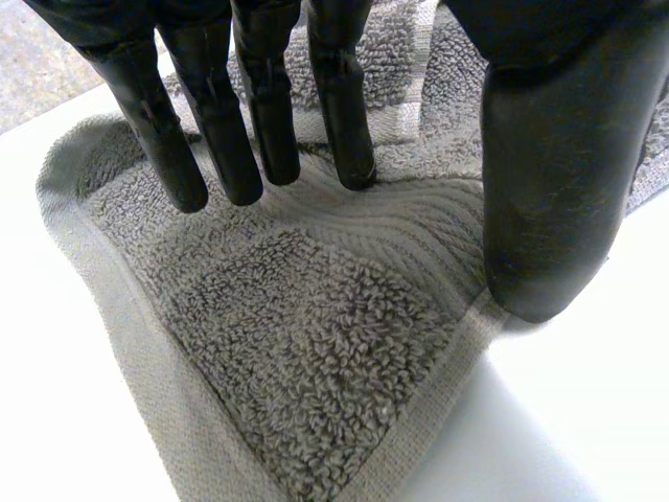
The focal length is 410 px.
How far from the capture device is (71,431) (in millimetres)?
190

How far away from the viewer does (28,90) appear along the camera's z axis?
21.45 inches

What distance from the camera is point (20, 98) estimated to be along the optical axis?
1.787ft

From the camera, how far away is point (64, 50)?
1.787ft
